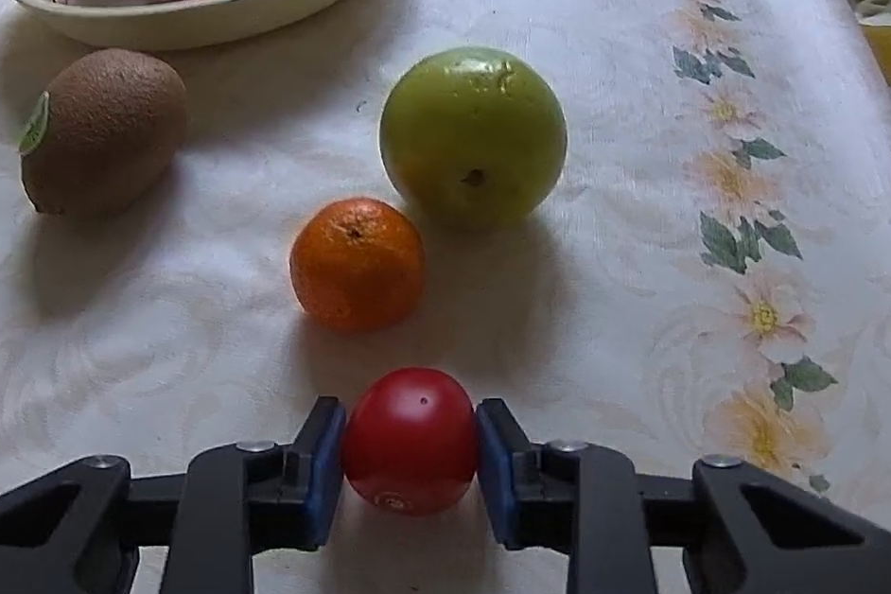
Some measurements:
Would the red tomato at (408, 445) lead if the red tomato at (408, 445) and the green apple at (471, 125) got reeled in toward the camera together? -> yes
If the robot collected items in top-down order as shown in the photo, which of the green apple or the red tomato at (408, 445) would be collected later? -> the red tomato
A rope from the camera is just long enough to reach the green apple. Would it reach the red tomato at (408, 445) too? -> yes
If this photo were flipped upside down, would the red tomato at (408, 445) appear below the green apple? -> no
